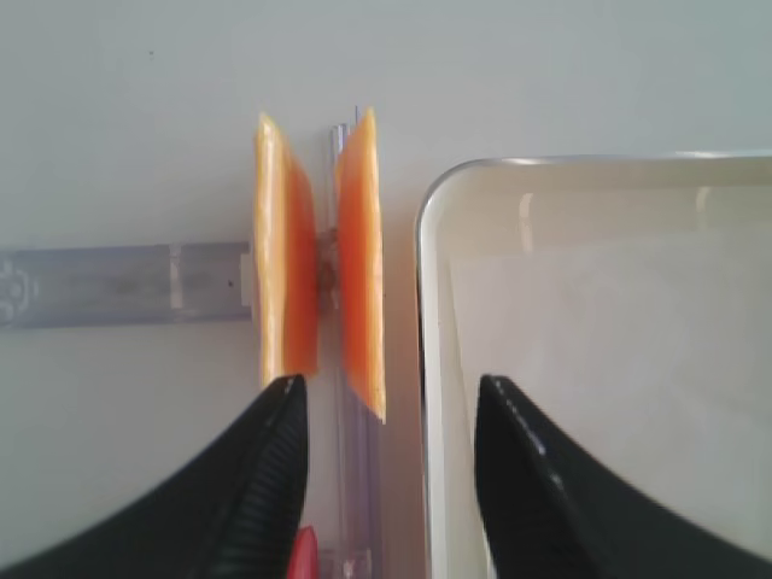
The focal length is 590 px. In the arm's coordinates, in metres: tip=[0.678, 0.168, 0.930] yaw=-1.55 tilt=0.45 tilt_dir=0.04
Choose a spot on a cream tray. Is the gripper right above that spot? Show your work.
Cream tray: at (434, 363)
Where the gripper would land: (391, 369)
Error right in the image ≈ 0.020 m
Error up in the image ≈ -0.006 m
Image right, in the arm's axes = (cos(yaw), sin(yaw)) = (cos(-1.55), sin(-1.55)) = (0.021, -1.000)
Image up, in the arm's axes = (-sin(yaw), cos(yaw)) = (1.000, 0.021)
Move = error right × image right + error up × image up = 0.020 × (0.021, -1.000) + (-0.006) × (1.000, 0.021) = (-0.006, -0.020) m
Target = tip + move = (0.678, 0.168) + (-0.006, -0.020) = (0.672, 0.148) m
Length of the move = √((-0.006)² + (-0.020)²) = 0.021 m
Lined up (within 0.02 m)? 0.021 ≥ 0.02, so no
